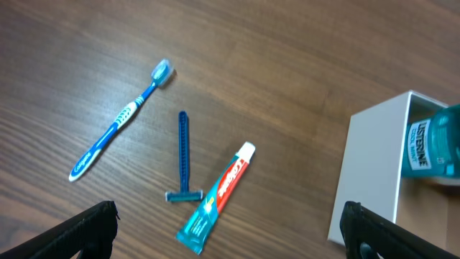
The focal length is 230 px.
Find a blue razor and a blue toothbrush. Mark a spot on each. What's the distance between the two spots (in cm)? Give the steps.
Blue razor: pixel (184, 158), depth ≈ 29.7 cm
Blue toothbrush: pixel (123, 118), depth ≈ 29.1 cm
Offset across the image ≈ 9.1 cm
Depth offset = 29.7 - 29.1 = 0.6 cm
Straight-line distance = √(offset across the image² + depth offset²) = √(9.1² + 0.6²) = 9.1 cm
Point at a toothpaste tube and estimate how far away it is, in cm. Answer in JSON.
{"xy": [218, 198], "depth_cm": 28.2}
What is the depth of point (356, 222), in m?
0.08
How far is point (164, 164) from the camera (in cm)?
29.7
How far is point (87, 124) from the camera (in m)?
0.29
